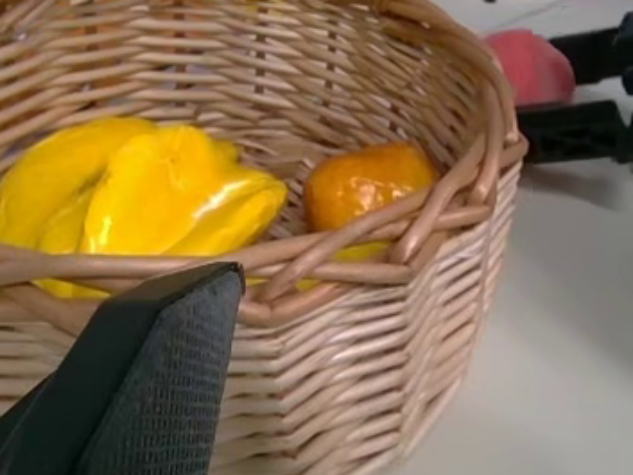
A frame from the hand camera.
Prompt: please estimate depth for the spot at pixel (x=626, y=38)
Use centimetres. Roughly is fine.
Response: 29 centimetres

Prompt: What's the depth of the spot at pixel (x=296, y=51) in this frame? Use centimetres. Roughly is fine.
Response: 30 centimetres

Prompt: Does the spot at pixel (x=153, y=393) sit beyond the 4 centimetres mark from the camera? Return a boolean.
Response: true

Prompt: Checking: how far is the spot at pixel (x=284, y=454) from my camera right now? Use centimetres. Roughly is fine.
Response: 18 centimetres

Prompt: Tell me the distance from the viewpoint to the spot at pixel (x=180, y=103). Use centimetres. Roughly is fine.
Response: 32 centimetres

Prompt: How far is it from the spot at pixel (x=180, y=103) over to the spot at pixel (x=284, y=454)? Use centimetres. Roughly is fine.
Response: 18 centimetres

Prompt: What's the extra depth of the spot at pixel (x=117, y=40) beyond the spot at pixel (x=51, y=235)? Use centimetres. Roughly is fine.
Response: 6 centimetres

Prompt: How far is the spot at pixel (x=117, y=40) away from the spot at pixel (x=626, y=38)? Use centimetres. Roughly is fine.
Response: 21 centimetres

